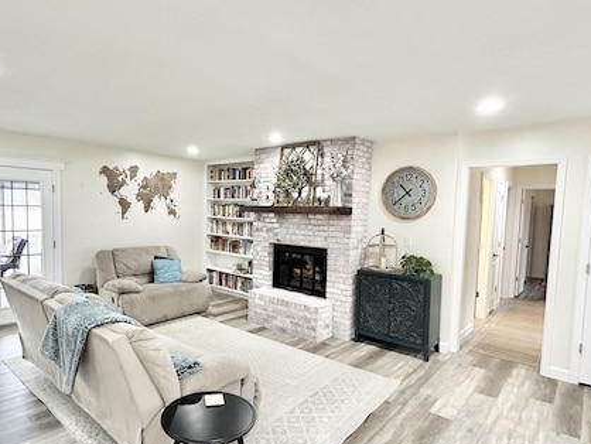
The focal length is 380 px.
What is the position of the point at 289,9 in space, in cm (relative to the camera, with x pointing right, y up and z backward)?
(-4, 92, -172)

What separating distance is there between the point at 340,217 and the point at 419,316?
1.41 meters

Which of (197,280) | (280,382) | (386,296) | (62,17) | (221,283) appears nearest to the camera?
(62,17)

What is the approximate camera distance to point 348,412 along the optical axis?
294 centimetres

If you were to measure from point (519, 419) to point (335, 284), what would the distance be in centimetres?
216

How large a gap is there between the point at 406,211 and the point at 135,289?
11.3 ft

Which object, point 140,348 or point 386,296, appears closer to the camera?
point 140,348

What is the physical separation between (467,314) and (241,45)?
171 inches

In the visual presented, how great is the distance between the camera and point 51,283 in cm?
296

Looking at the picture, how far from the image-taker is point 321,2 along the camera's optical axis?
65.6 inches

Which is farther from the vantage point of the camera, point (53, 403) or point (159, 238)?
point (159, 238)

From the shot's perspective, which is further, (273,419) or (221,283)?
(221,283)

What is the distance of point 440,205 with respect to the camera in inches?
175

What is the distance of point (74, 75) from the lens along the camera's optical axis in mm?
2471

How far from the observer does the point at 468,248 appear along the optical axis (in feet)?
15.5

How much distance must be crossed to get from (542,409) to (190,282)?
13.4ft

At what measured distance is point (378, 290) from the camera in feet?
14.7

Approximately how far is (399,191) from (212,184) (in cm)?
346

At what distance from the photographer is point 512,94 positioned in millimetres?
2994

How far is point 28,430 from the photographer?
2.37 meters

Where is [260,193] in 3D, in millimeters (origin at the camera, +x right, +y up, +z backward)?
(-534, 404, -5496)

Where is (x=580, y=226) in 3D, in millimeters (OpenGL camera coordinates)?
(2552, -62, -3836)

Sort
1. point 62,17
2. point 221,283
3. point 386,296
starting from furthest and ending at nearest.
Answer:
point 221,283
point 386,296
point 62,17
